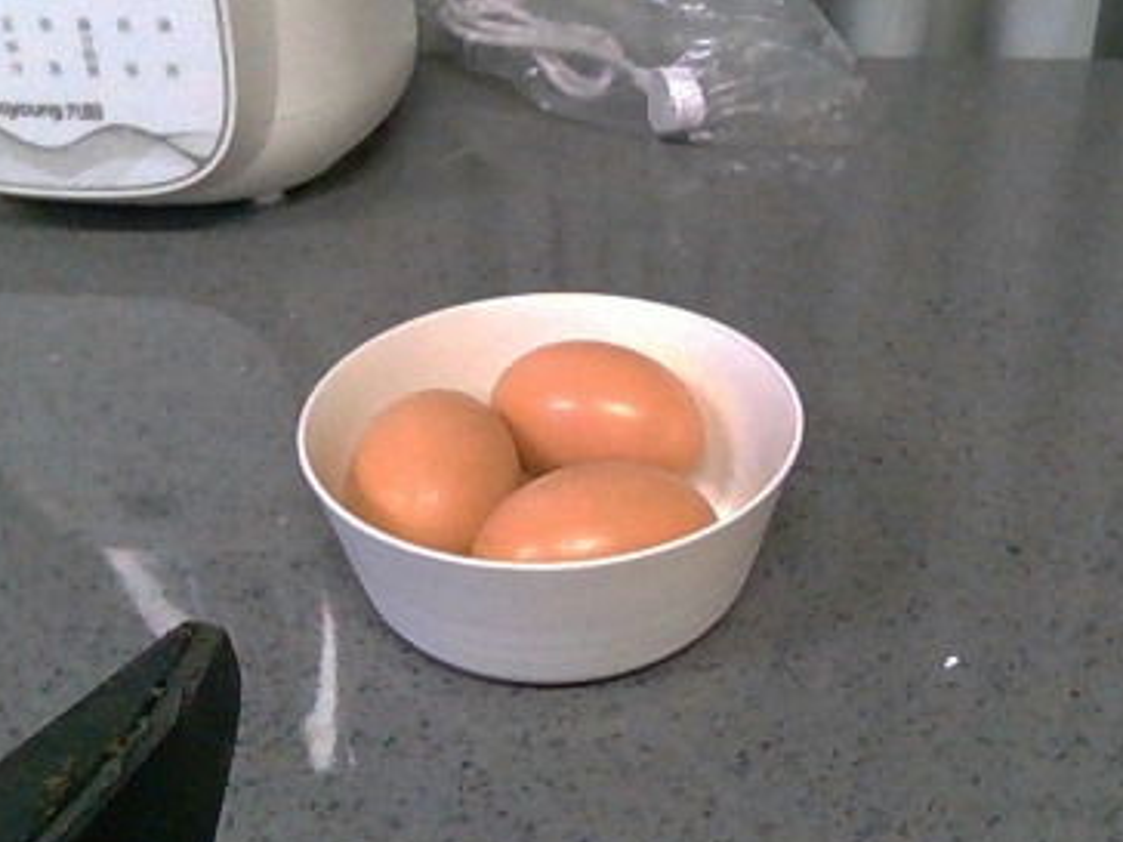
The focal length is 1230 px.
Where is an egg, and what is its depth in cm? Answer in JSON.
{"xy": [581, 399], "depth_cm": 31.3}
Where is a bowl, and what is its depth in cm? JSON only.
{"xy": [510, 621], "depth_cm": 25.8}
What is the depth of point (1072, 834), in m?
0.244
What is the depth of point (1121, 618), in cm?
29.8
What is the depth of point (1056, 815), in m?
0.247
